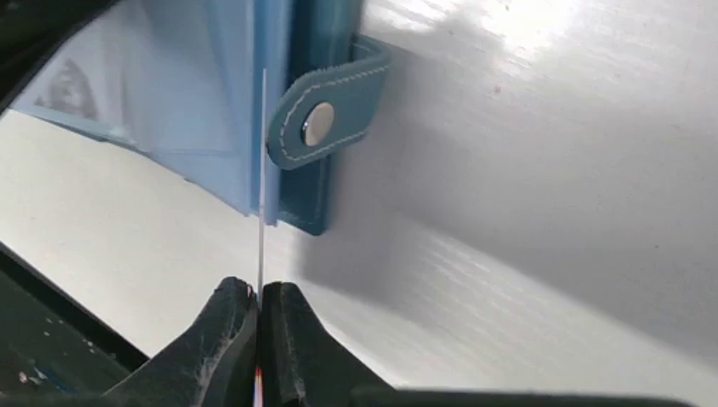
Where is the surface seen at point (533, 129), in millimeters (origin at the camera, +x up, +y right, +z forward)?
(17, 40, 150)

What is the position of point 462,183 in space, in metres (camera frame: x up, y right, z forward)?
(0.005, 0.026, 0.165)

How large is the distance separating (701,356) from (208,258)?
15.8 centimetres

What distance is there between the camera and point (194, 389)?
0.08 metres

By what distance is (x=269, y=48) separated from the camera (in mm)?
158

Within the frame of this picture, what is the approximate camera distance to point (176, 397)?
0.07 meters

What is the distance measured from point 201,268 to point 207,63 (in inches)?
3.61

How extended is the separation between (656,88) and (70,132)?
211 mm

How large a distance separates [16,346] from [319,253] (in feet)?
0.91

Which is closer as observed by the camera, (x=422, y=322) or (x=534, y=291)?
(x=534, y=291)

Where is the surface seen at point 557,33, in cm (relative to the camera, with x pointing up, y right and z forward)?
(3.7, 4.2, 13.9)

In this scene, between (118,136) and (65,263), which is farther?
(65,263)

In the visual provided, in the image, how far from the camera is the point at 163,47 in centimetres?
18.4

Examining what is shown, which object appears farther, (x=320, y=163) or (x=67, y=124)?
(x=67, y=124)

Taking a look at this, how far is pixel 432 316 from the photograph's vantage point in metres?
0.19

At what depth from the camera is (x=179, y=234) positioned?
0.768 feet

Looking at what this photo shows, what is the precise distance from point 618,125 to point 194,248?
0.506 ft

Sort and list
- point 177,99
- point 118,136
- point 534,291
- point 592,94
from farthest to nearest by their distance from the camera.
point 118,136 → point 177,99 → point 534,291 → point 592,94

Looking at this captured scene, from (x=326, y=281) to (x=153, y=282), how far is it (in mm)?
95

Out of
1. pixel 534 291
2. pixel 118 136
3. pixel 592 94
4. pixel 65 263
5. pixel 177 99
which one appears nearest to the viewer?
pixel 592 94

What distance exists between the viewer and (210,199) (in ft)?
0.71

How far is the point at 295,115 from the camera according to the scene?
130mm

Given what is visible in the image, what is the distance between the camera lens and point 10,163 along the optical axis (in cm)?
27.9
